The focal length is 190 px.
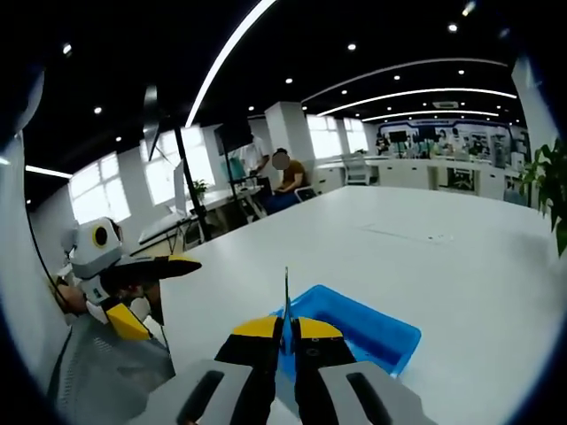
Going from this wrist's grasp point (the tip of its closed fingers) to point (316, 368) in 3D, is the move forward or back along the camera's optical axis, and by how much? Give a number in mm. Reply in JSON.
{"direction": "back", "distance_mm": 72}

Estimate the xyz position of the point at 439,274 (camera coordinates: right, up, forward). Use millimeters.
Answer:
(290, -90, 257)

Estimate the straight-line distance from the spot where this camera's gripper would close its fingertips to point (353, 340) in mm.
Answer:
146

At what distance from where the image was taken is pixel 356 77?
100.45 inches

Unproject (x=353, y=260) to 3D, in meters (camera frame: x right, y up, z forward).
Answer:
(0.147, -0.074, 0.390)

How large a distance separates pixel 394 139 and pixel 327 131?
2.125 meters

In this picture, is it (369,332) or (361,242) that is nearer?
(369,332)

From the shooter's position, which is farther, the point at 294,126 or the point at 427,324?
the point at 294,126

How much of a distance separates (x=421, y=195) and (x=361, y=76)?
3.363 metres

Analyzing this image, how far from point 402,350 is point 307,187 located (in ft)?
7.288

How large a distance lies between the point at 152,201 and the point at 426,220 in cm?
440.7

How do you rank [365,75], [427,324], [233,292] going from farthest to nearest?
[365,75] > [233,292] > [427,324]

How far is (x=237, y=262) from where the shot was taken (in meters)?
0.501

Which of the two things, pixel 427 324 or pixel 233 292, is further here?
pixel 233 292

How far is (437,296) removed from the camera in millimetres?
218

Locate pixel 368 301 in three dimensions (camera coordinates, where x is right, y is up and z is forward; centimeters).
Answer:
(13.5, -12.1, 26.8)

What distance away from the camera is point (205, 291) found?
1.277 ft

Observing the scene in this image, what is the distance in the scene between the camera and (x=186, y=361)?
0.671ft

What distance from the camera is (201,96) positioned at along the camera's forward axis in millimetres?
2102

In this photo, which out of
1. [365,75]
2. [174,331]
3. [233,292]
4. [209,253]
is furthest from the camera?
[365,75]

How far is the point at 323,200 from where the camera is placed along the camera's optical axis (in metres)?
0.932

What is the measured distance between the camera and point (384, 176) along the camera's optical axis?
234.1cm

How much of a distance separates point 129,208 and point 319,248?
429.9 cm

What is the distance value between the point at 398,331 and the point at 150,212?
4.417 metres

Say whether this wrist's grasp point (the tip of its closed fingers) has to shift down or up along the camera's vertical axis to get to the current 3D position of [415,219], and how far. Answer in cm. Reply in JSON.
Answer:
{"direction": "up", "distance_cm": 8.8}

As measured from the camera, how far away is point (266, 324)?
0.086 meters

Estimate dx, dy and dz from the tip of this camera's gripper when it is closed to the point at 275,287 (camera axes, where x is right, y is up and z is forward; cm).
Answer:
(-2.4, -5.9, 23.8)
